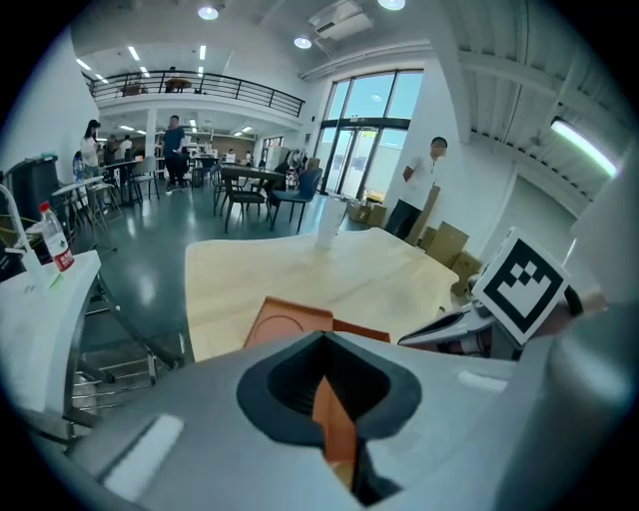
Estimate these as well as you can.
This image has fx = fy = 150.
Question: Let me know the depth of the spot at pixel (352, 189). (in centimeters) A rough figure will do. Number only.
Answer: 414

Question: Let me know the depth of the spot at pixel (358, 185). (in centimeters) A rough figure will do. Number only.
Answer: 398

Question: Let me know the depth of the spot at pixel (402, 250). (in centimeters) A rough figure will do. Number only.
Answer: 96

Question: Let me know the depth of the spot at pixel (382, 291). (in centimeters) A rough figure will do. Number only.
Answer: 51

